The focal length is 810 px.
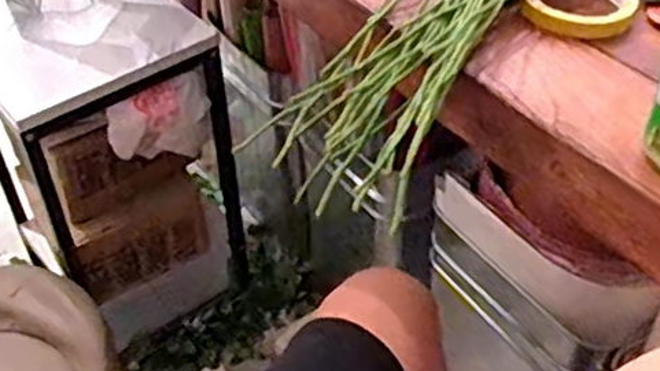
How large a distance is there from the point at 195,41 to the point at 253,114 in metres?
0.258

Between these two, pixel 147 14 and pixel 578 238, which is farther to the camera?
pixel 147 14

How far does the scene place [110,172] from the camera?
46.85 inches

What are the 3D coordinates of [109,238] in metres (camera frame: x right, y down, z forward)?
(-0.338, 0.081, 1.227)

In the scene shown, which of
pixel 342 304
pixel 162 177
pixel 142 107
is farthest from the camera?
pixel 162 177

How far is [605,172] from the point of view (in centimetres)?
59.7

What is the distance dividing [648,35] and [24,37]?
809mm

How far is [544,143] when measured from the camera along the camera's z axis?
626mm

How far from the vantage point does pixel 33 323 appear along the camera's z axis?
116.7 centimetres

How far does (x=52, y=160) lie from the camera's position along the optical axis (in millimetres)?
1158

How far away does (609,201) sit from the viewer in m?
0.613

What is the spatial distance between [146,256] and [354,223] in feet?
1.177

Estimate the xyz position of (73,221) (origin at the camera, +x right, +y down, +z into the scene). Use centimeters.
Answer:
(-38.7, 5.5, 120.9)

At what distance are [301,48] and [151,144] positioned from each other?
258mm

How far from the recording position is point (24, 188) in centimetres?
134.2

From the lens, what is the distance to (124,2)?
45.23 inches

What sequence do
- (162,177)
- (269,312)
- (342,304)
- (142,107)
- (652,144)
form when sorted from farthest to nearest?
(269,312), (162,177), (142,107), (342,304), (652,144)

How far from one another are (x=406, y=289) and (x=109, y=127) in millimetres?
498

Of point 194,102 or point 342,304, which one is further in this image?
point 194,102

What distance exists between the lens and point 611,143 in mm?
594

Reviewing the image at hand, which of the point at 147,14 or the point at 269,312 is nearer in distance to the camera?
the point at 147,14

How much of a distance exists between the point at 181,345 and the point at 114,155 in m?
0.400

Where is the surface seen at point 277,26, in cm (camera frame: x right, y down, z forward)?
(-7.7, -23.3, 120.3)
